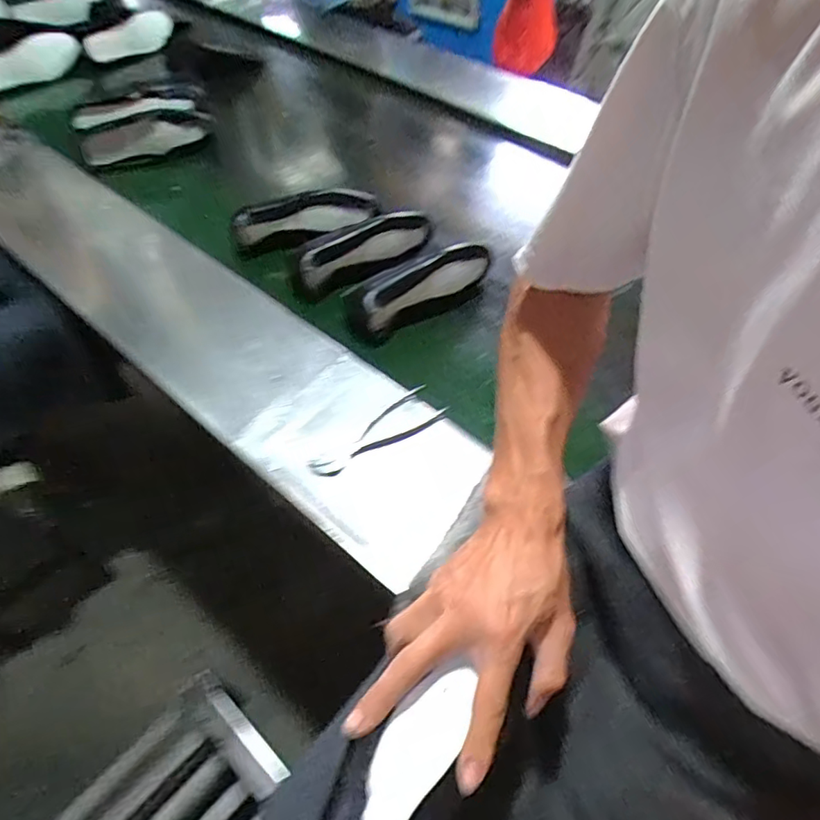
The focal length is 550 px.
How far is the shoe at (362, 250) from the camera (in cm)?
96.2
